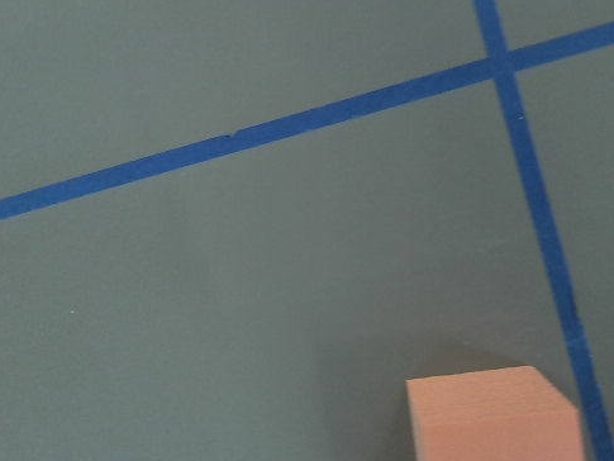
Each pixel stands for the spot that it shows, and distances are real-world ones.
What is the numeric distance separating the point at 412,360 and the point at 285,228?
0.090m

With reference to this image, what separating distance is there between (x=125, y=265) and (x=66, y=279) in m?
0.032

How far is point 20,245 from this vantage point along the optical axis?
30.2cm

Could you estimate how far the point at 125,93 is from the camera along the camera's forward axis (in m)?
0.293

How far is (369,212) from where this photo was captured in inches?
11.23

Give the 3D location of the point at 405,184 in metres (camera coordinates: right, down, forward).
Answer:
(0.048, -0.022, 0.283)

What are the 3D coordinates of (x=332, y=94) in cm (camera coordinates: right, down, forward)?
(1.2, -6.5, 28.4)

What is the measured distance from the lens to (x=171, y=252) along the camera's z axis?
0.969ft

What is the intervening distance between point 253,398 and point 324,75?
0.537 ft

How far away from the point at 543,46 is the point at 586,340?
0.460 feet

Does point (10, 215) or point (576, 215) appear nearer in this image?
point (576, 215)

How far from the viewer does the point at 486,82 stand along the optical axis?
0.277m

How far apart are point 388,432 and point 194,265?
12.8 centimetres

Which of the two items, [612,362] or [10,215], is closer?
[612,362]

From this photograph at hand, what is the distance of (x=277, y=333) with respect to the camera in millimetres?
292

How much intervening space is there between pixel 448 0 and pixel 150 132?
157mm

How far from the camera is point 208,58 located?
0.947ft

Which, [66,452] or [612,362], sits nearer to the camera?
[612,362]

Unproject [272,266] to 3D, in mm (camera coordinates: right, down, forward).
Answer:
(-17, 18, 291)

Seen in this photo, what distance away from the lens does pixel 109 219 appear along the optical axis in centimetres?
29.7

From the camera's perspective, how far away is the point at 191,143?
291mm
